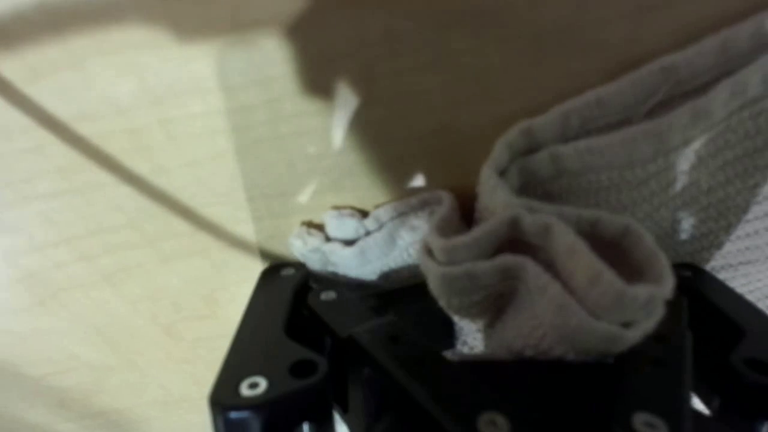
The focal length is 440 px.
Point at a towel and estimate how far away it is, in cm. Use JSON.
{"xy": [622, 182], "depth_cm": 11.0}
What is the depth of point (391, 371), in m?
0.085
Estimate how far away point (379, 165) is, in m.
0.117
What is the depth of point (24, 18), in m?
0.093
